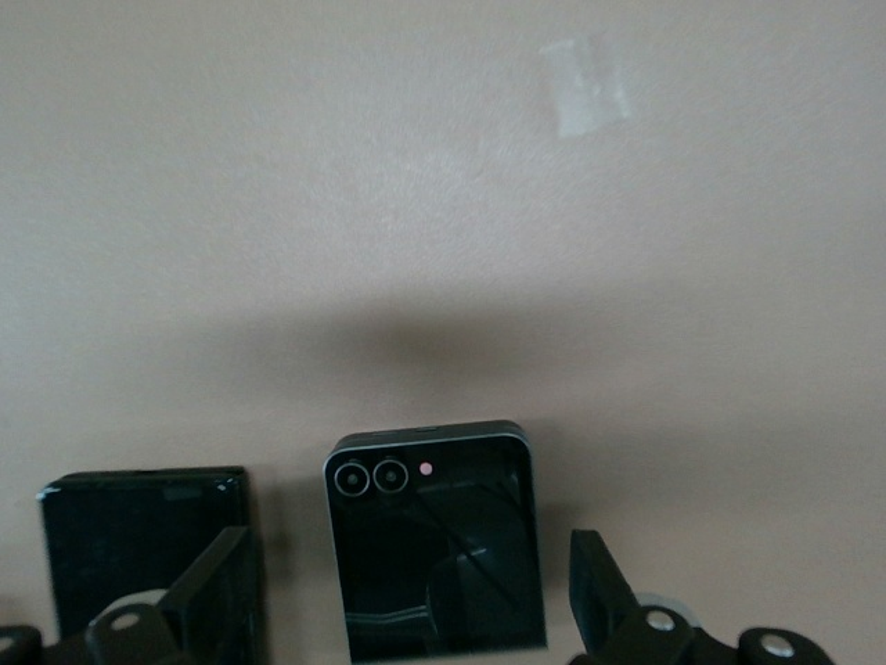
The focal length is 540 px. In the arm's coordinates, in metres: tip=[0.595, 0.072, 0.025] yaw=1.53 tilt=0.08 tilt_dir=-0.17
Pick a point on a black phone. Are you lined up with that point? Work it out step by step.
Black phone: pixel (432, 504)
Where the gripper would land: (417, 514)
Error right in the picture ≈ 0.006 m
Error up in the picture ≈ 0.003 m
Picture right, in the arm's axes = (cos(yaw), sin(yaw)) = (cos(1.53), sin(1.53)) = (0.041, 0.999)
Picture up, in the arm's axes = (-sin(yaw), cos(yaw)) = (-0.999, 0.041)
Move = error right · picture right + error up · picture up = 0.006 · (0.041, 0.999) + 0.003 · (-0.999, 0.041) = (-0.003, 0.006) m
New position = tip + move = (0.595, 0.072) + (-0.003, 0.006) = (0.592, 0.078) m
Distance to move = √((-0.003)² + 0.006²) = 0.007 m
Lined up (within 0.02 m)? 0.007 < 0.02, so yes
